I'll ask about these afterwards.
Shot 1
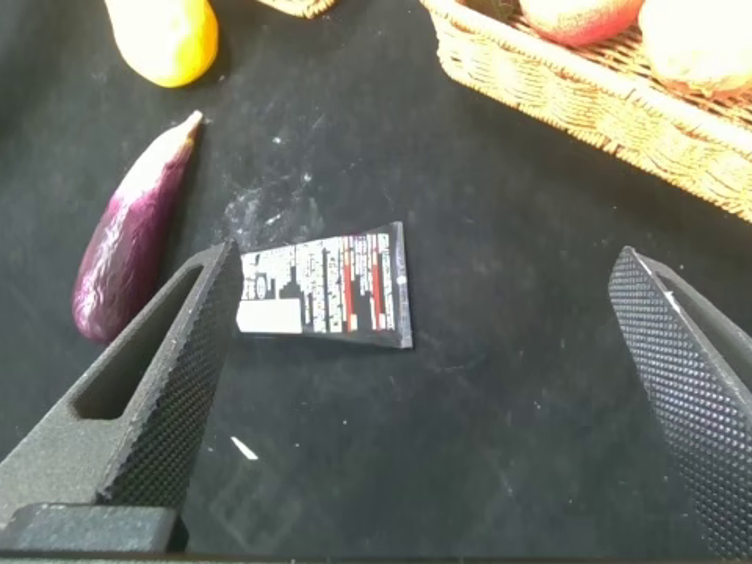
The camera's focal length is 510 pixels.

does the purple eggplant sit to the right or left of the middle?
left
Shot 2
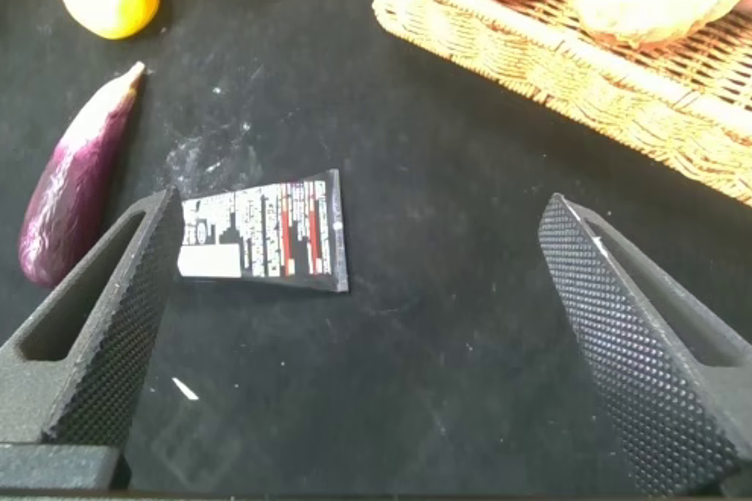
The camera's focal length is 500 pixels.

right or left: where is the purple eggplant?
left
